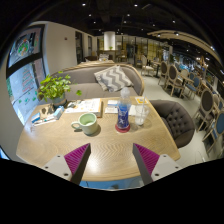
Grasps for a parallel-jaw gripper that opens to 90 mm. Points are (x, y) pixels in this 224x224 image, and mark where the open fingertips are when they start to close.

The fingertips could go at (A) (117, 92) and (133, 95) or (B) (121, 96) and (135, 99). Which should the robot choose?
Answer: A

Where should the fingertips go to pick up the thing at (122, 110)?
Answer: [[118, 94], [131, 96]]

